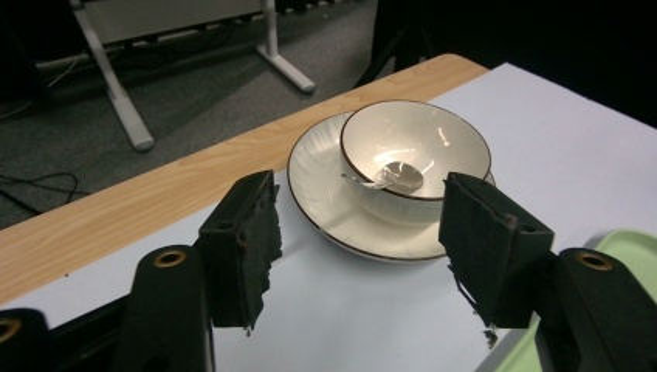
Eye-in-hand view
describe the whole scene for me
A gripper with two dark, worn-looking jaws is open over a table with a white covering and a bare wood-look edge. Between the jaws is a dark-rimmed white cup on a saucer, with a spoon inside, and part of a light green object shows at the lower right. Behind the table there's grey flooring with a white metal stand or table legs and some black cable.
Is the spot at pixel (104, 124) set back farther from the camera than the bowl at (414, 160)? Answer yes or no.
Yes
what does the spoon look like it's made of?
Shiny metal
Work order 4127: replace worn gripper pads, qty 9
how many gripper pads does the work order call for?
9 pads
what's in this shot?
A white cup with a spoon in it sits on a matching saucer on a table, between the two dark jaws of a gripper.
